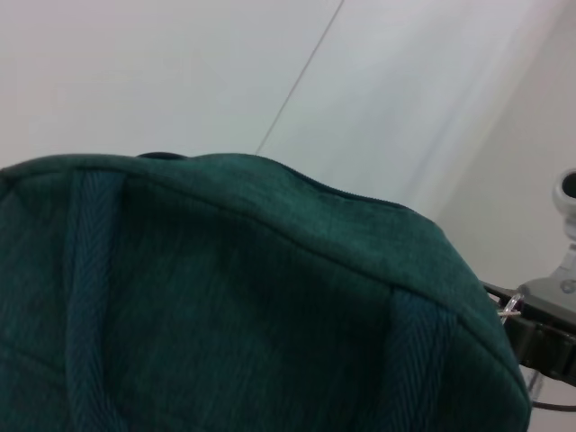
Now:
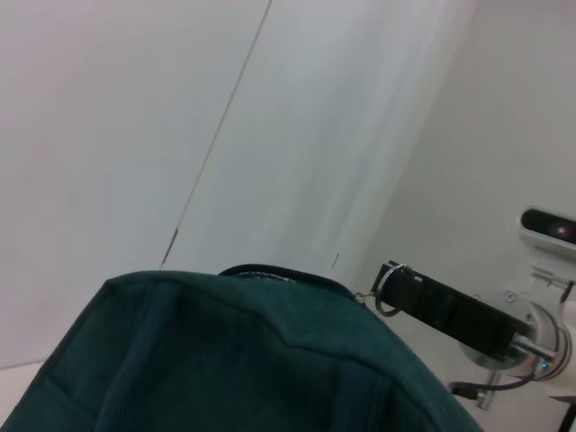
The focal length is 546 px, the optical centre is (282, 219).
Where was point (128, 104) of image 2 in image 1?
[205, 70]
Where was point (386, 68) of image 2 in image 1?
[450, 84]
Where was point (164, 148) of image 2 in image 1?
[230, 119]
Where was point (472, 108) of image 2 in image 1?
[532, 139]
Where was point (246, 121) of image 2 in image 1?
[308, 109]
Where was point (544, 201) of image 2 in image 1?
out of view
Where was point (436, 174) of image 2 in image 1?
[487, 201]
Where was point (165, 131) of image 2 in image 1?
[233, 103]
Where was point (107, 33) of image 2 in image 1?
out of view
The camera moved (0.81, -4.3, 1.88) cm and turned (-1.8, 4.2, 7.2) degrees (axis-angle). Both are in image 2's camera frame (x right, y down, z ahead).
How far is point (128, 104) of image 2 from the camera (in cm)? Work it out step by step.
Match in image 1: (205, 70)
Lens distortion: small
Without the rotation = (205, 70) rotated by (1.8, -4.2, -7.2) degrees = (143, 63)
Shift in y = 63 - 104 = -41 px
Pixels from centre = 63 - 219 = -156 px
Depth = (focal length * move down - pixels from centre * move ahead) / shift = (546 * (-4.3) - (-156) * 1.88) / (-41) = (-2347.8 - (-293.28)) / (-41) = -2054.52 / (-41) = 50.1 cm
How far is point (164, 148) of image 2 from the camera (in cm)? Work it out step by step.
Match in image 1: (230, 119)
Lens distortion: small
Without the rotation = (230, 119) rotated by (1.8, -4.2, -7.2) degrees = (175, 110)
Shift in y = 110 - 148 = -38 px
Pixels from centre = 110 - 219 = -109 px
Depth = (focal length * move down - pixels from centre * move ahead) / shift = (546 * (-4.3) - (-109) * 1.88) / (-38) = (-2347.8 - (-204.92)) / (-38) = -2142.88 / (-38) = 56.4 cm
